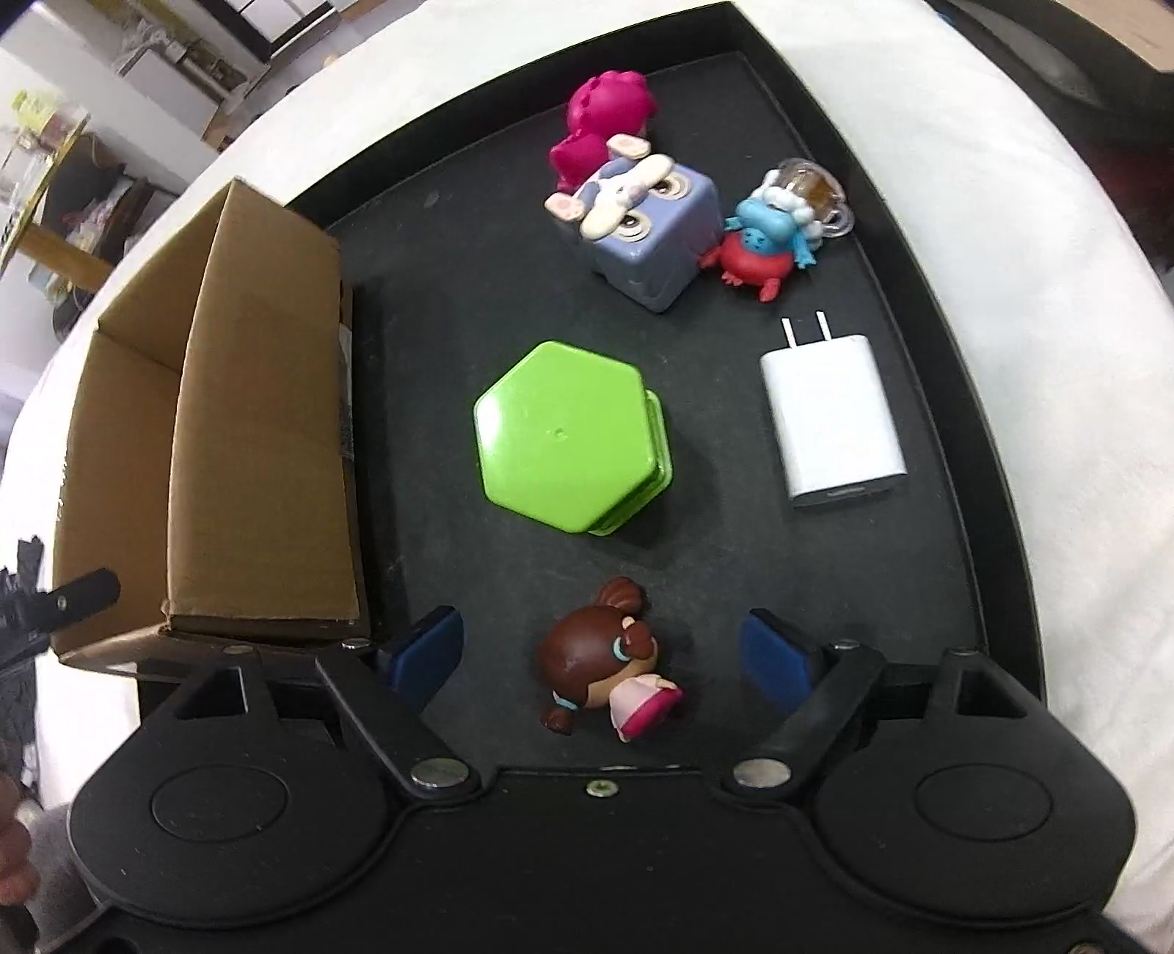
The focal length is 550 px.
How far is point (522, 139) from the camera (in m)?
0.242
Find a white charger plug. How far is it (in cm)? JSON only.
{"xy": [829, 422], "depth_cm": 14.7}
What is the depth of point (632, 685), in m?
0.140
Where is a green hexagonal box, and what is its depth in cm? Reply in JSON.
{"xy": [569, 436], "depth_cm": 14.0}
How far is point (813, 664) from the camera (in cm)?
9.4
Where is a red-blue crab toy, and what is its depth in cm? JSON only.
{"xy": [767, 235], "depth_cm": 16.7}
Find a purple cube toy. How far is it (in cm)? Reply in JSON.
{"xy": [646, 219], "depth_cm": 16.4}
